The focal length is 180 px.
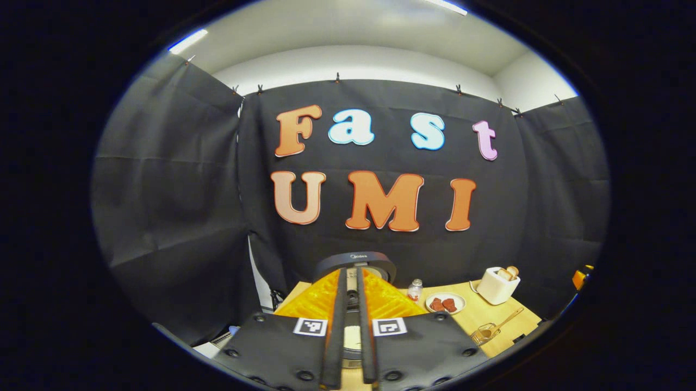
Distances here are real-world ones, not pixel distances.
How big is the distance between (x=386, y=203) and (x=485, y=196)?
60.3 centimetres

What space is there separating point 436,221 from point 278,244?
3.052 ft

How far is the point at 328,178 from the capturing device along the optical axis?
0.85 meters

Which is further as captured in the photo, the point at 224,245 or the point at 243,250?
the point at 243,250

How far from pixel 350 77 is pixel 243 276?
1582mm

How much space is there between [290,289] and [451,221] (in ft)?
3.78

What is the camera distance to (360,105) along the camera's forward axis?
83.4 centimetres

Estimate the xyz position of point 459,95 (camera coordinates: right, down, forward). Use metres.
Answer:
(0.712, -0.751, 0.767)

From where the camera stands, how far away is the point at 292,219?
903 mm

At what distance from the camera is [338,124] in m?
0.84

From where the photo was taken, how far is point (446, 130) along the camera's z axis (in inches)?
30.91

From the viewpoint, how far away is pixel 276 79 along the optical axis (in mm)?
868

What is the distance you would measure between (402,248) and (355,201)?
0.37m

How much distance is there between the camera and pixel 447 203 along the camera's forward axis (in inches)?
31.40

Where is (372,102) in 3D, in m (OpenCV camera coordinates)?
(0.130, -0.598, 0.825)

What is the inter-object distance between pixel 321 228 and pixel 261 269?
0.58 m

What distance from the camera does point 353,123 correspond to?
2.744 ft

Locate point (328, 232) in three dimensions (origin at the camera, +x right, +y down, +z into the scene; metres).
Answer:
(-0.109, 0.209, 0.872)

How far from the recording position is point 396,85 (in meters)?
0.81

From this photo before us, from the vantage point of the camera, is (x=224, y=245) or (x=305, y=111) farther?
(x=305, y=111)

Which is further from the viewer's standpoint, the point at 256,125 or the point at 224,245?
the point at 256,125
